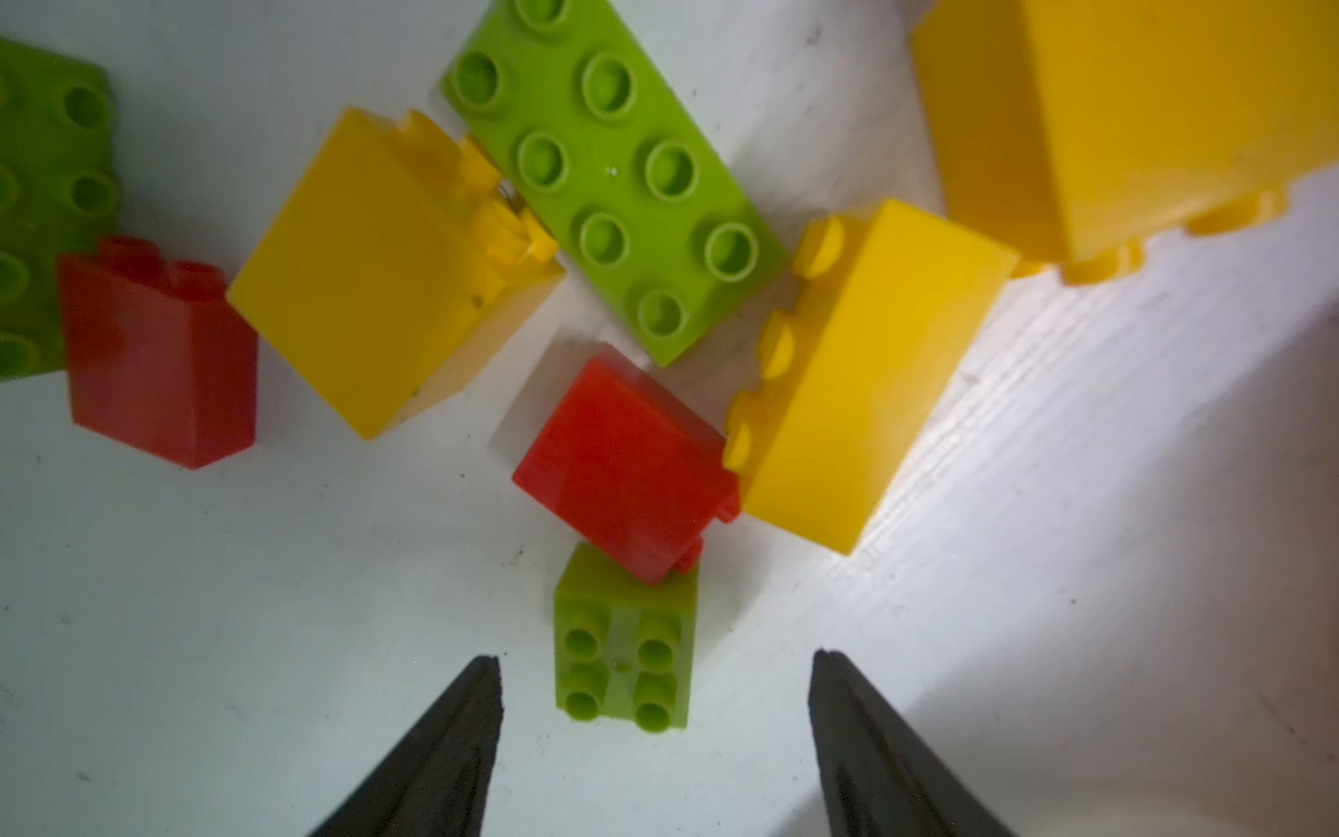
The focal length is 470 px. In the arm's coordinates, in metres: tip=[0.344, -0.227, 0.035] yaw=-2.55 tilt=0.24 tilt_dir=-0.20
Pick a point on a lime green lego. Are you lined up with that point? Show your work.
Lime green lego: at (625, 626)
Going straight down, the gripper lands at: (660, 660)
Gap right in the picture ~ -0.008 m
Gap up in the picture ~ 0.004 m
Picture right, in the arm's axes = (cos(yaw), sin(yaw)) = (cos(-2.55), sin(-2.55)) = (-0.830, -0.558)
Picture up, in the arm's axes = (-sin(yaw), cos(yaw)) = (0.558, -0.830)
Move = gap right * picture right + gap up * picture up = -0.008 * (-0.830, -0.558) + 0.004 * (0.558, -0.830) = (0.009, 0.001) m
New position = tip + move = (0.344, -0.227) + (0.009, 0.001) = (0.353, -0.226) m
Distance to move = sqrt(0.009**2 + 0.001**2) = 0.009 m
Lined up (within 0.02 m)? 0.009 < 0.02, so yes
